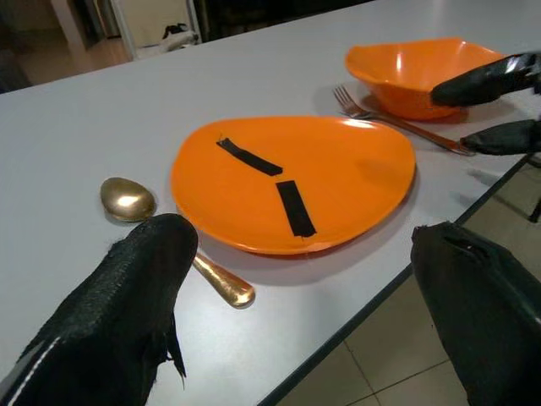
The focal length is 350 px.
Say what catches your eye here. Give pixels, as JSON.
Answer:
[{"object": "fork", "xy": [397, 124]}]

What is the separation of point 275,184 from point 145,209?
11.6 cm

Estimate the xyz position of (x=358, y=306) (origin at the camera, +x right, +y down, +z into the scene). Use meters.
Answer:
(0.056, 0.065, 0.216)

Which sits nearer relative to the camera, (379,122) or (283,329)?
(283,329)

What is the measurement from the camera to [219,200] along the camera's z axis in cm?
29.5

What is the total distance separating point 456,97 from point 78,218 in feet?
1.079

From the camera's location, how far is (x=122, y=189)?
30.5 cm

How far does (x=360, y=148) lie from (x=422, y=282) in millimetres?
272

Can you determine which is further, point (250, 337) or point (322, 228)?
point (322, 228)

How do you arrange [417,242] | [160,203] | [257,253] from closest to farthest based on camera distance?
[417,242]
[257,253]
[160,203]

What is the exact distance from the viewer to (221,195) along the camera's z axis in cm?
30.2

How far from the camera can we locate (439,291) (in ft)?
0.282

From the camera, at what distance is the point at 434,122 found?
39.6cm

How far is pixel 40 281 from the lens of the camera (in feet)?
0.834

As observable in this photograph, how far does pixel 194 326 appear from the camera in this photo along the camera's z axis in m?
0.216

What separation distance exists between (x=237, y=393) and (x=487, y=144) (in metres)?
0.236

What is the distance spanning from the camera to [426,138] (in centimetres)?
36.6

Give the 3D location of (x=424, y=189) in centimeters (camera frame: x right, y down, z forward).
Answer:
(13.8, -1.3, 30.4)
